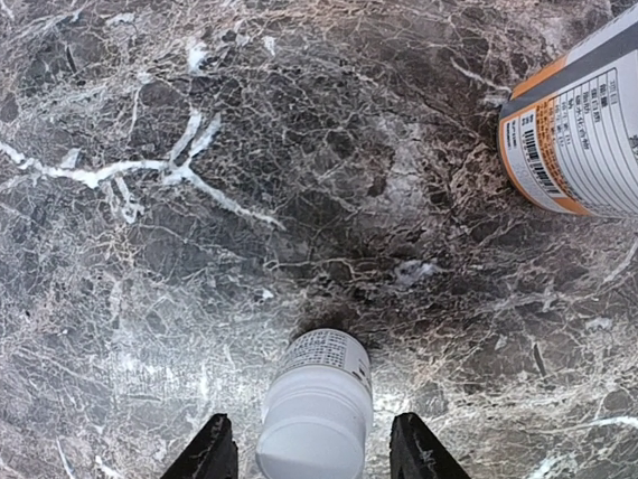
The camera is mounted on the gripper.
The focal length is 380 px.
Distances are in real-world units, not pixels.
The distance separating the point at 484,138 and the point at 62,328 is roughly 20.6 centimetres.
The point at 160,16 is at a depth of 13.6 centimetres.
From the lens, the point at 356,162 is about 13.5 centimetres away.
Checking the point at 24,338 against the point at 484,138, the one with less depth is the point at 484,138.
